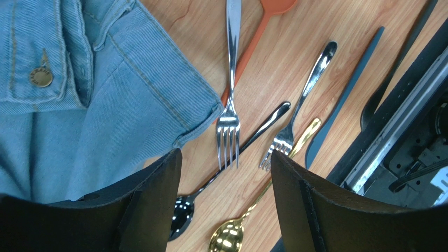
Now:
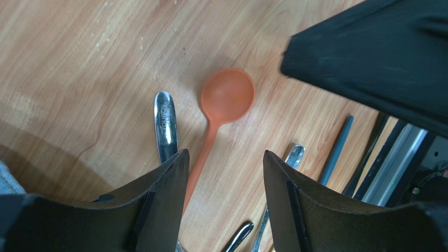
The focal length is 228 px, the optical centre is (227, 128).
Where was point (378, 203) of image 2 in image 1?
[406, 118]
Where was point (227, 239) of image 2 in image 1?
[268, 114]
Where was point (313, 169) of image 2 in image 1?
[344, 69]
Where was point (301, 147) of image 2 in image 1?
[335, 45]
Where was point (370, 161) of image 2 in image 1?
[398, 74]
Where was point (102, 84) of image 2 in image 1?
out of view
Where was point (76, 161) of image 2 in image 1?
[172, 26]
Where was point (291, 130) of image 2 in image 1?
[328, 31]
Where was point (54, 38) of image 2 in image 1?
out of view
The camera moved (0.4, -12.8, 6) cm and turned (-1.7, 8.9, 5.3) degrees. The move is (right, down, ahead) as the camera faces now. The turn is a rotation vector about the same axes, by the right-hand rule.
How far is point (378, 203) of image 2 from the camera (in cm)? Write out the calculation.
Same point in image 1: (406, 118)
Lens distortion: small
Corrected for the turn = (406, 118) rotated by (1.7, -8.9, -5.3) degrees = (353, 99)
Parallax in y = 99 − 203 = -104 px
Pixels from centre = 99 − 128 = -29 px
Depth = (focal length × move down − pixels from centre × move ahead) / parallax = (228 × (-12.8) − (-29) × 6) / (-104) = (-2918.4 − (-174)) / (-104) = -2744.4 / (-104) = 26.4 cm
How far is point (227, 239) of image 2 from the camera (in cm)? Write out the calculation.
Same point in image 1: (268, 114)
Lens distortion: small
Corrected for the turn = (268, 114) rotated by (1.7, -8.9, -5.3) degrees = (231, 105)
Parallax in y = 105 − 239 = -134 px
Pixels from centre = 105 − 128 = -23 px
Depth = (focal length × move down − pixels from centre × move ahead) / parallax = (228 × (-12.8) − (-23) × 6) / (-134) = (-2918.4 − (-138)) / (-134) = -2780.4 / (-134) = 20.7 cm
